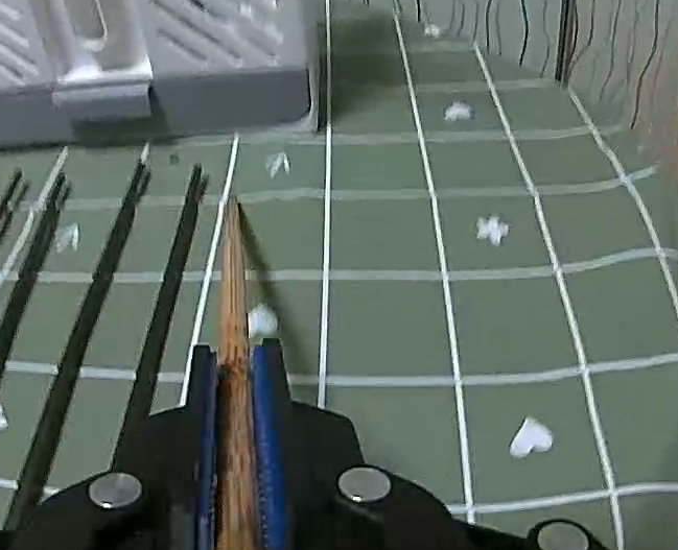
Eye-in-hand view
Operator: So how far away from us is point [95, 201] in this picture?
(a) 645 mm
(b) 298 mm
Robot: b
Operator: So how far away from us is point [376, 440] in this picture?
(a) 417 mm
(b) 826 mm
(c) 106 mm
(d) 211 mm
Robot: d
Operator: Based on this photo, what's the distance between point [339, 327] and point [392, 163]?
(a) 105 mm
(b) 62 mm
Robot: a
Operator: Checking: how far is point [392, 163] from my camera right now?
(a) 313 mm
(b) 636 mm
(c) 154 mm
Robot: a
